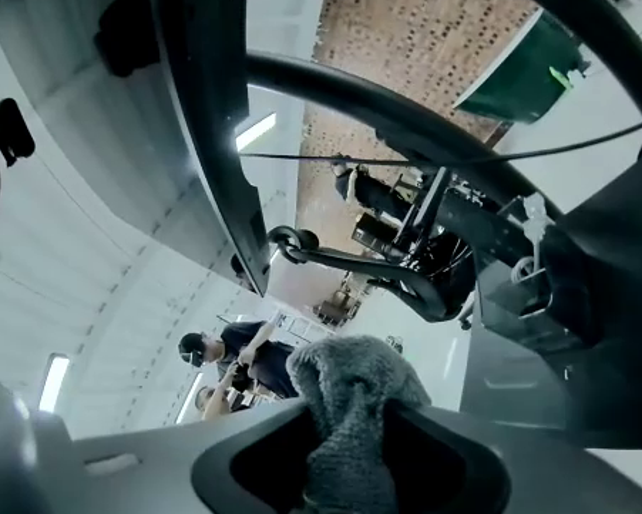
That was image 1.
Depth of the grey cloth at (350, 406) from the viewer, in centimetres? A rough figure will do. 8 cm
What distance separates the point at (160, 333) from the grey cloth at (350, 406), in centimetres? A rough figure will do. 392 cm
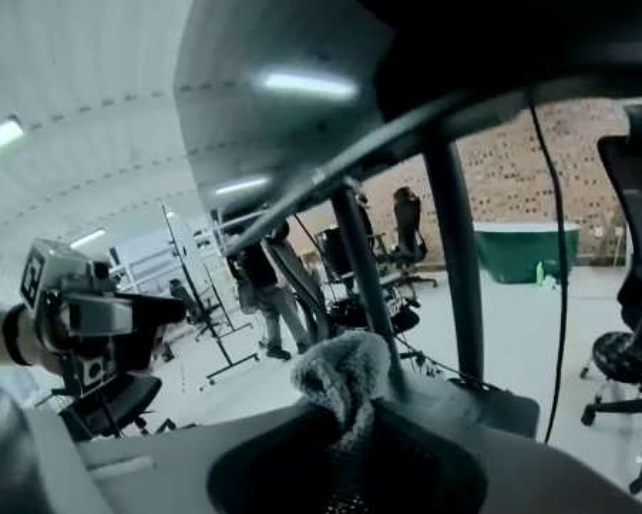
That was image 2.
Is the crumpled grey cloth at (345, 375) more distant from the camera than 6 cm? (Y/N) Y
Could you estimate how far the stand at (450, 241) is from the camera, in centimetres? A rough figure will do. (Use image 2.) 28 cm
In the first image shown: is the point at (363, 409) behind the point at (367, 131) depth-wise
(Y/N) N
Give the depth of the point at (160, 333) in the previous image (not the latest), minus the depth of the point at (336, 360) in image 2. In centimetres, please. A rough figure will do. 279 cm
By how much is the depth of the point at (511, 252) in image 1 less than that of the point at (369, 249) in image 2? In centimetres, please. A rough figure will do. 29 cm
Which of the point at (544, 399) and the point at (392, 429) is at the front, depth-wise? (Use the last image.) the point at (392, 429)
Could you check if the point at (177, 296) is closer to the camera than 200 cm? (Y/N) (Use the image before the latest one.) N
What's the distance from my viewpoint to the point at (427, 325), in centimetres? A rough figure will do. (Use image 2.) 165 cm
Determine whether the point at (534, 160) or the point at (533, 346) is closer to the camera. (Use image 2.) the point at (533, 346)
